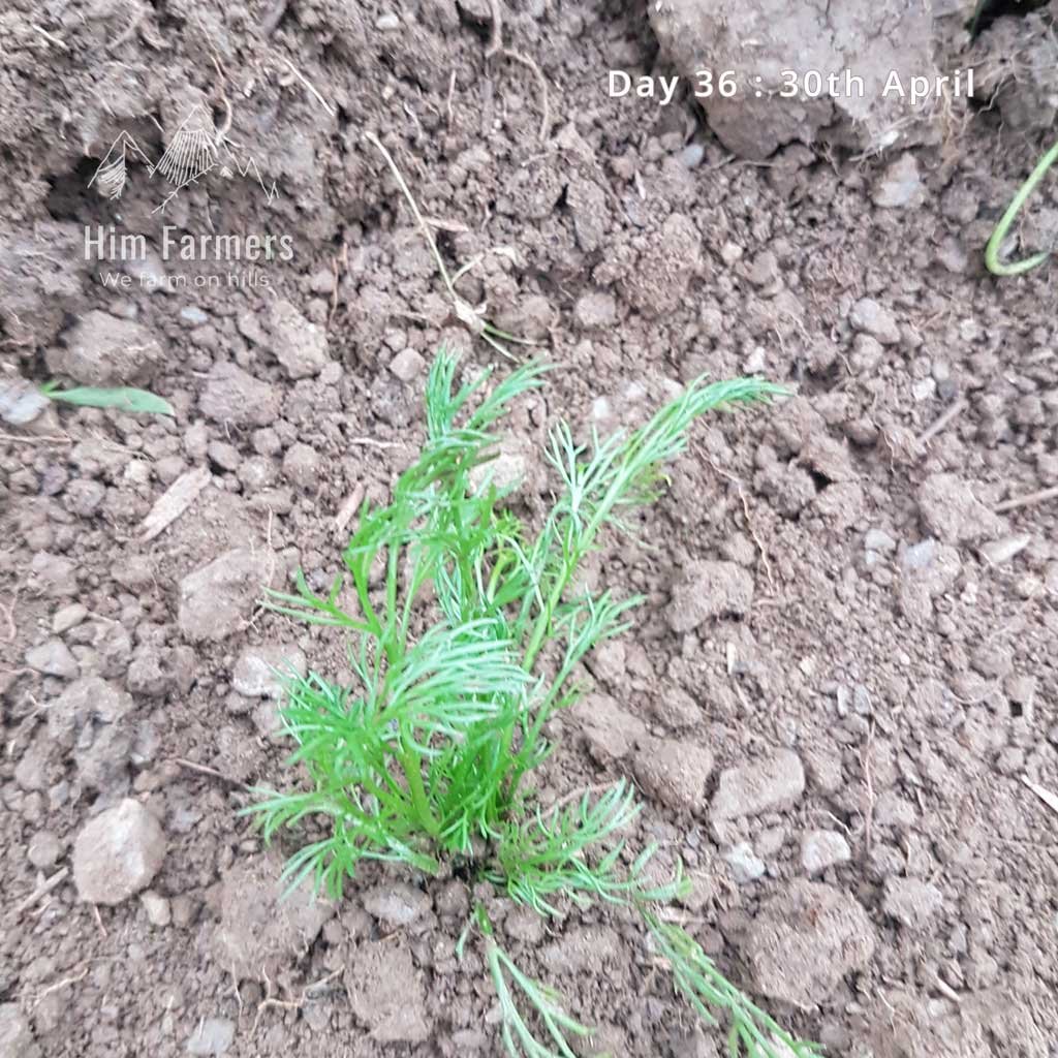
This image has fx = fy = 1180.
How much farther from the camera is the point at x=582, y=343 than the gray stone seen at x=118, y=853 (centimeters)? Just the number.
7.5
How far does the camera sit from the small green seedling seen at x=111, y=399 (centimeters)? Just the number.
29.4
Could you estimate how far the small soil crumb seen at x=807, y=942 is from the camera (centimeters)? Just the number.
26.3
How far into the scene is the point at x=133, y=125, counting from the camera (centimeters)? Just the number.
29.5
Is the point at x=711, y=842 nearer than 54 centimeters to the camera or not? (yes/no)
yes
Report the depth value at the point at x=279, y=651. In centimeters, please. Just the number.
28.1
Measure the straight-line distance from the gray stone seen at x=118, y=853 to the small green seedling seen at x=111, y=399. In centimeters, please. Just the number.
11.1
